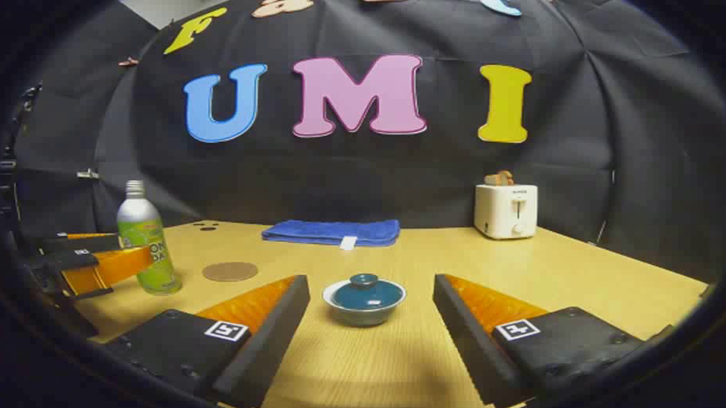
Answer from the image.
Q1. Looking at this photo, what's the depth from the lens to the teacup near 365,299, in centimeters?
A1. 21.4 centimeters

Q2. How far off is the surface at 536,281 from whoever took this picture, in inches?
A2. 10.9 inches

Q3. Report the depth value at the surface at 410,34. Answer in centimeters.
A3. 51.4 centimeters

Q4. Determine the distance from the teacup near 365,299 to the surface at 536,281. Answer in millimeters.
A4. 281 millimeters

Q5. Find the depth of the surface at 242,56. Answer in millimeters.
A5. 547 millimeters

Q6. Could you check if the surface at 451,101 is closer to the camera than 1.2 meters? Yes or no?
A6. yes

